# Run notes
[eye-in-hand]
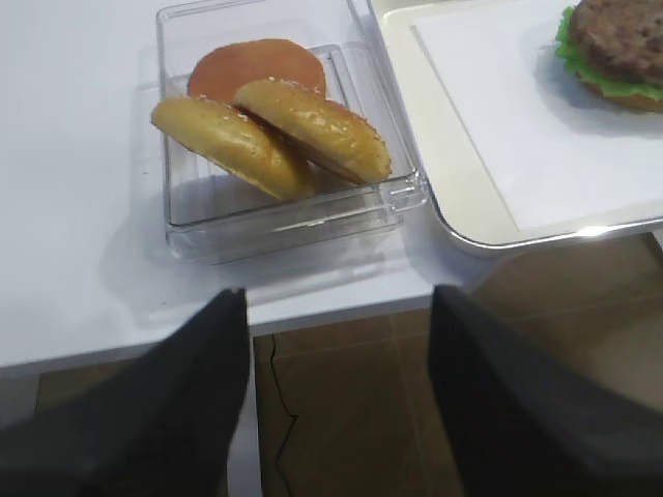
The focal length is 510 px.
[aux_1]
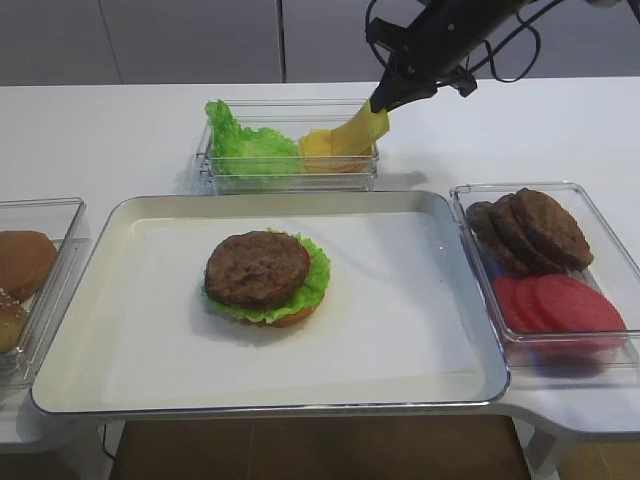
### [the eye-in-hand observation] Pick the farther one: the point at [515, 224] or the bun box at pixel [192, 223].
the point at [515, 224]

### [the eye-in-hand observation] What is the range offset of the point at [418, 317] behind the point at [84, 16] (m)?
~0.662 meters

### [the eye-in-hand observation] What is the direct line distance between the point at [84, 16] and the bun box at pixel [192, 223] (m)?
~0.310 meters

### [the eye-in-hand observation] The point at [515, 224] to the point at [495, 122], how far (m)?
~0.085 meters

